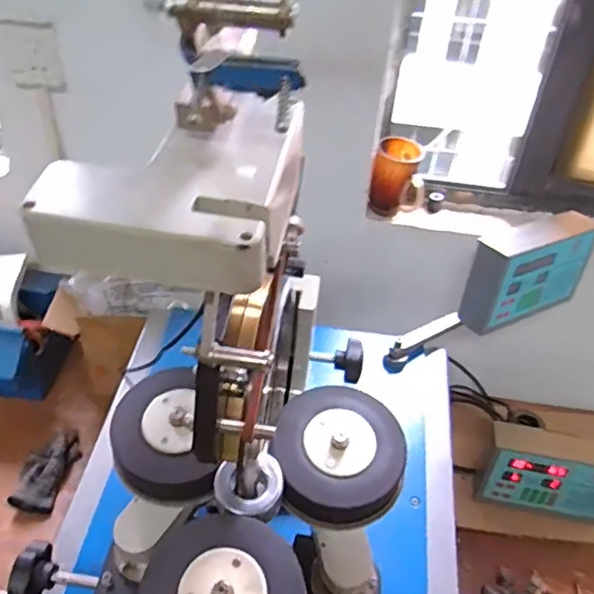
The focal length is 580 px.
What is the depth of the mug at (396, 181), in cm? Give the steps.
Opposite edges: (408, 138), (375, 214)
Actual size ≈ 14.5 cm
Size in the image = sqrt((408 - 375)^2 + (214 - 138)^2) = 83 px
Distance from the camera = focal length * actual size / size in the image = 580 * 14.5 / 83 = 101.3 cm
